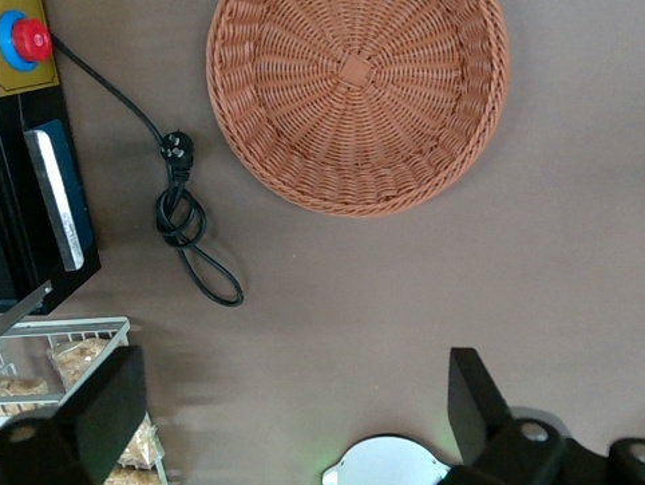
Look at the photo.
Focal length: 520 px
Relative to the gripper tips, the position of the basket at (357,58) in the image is higher.
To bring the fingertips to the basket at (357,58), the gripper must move 3.3 centimeters to the right, 12.3 centimeters up and 39.7 centimeters forward.
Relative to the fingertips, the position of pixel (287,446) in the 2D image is lower.
